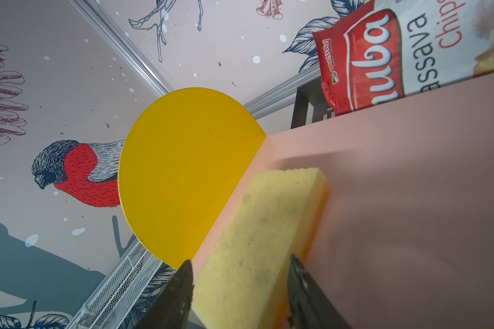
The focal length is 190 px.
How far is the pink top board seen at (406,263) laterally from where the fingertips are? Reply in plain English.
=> Approximately 7.7 centimetres to the right.
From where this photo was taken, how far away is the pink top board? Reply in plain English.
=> I'd say 8.7 centimetres.
